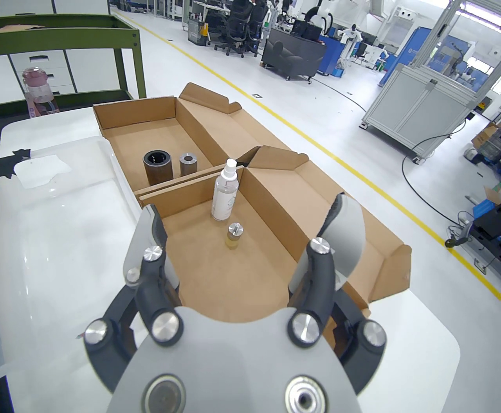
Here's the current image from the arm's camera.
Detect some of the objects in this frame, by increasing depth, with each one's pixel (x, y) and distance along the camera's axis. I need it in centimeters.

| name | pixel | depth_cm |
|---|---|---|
| small metal cylinder | [167, 393] | 4.4 |
| small metal cylinder | [303, 394] | 4.4 |
| white spray bottle | [226, 185] | 30.5 |
| small metal cylinder | [235, 230] | 31.8 |
| small metal cylinder | [157, 163] | 35.0 |
| open cardboard box | [282, 202] | 36.0 |
| small metal cylinder | [188, 161] | 39.9 |
| open cardboard box | [202, 122] | 48.0 |
| gray metal cabinet | [68, 71] | 140.1 |
| black office chair | [260, 9] | 322.7 |
| black office chair | [233, 36] | 352.9 |
| black office chair | [360, 53] | 577.4 |

